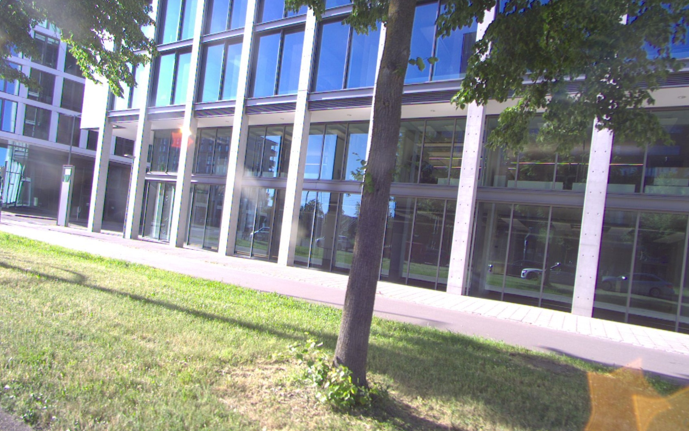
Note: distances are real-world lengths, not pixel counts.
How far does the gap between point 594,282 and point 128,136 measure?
29611 millimetres

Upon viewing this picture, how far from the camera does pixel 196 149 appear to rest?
26819 mm

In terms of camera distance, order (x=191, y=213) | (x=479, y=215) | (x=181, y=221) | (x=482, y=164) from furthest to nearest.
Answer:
1. (x=191, y=213)
2. (x=181, y=221)
3. (x=479, y=215)
4. (x=482, y=164)

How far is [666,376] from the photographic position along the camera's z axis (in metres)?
6.37

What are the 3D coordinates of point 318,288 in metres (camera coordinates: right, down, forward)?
(-0.79, 2.11, 12.05)

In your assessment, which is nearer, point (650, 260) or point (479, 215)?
point (650, 260)

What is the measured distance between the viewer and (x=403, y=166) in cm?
352

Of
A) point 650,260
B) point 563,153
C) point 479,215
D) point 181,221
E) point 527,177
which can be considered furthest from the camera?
point 527,177

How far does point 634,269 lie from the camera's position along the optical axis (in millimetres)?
12856

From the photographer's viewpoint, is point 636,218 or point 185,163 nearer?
point 636,218

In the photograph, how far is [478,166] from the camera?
14.0 metres

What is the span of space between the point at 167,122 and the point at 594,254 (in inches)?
852

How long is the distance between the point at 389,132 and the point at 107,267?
9985 mm

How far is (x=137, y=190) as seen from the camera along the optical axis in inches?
922

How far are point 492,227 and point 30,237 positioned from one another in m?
20.6

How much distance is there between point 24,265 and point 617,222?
16525mm

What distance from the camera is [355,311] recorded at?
8957mm

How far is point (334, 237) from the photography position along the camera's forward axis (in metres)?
18.5

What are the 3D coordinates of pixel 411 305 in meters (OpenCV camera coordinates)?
(1.77, 2.30, 10.66)

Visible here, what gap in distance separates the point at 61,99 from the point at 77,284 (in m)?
42.6

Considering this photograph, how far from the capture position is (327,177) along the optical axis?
19.5 meters

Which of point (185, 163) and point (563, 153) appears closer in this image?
point (563, 153)

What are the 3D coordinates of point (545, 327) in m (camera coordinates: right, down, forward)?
(4.80, 2.58, 9.58)
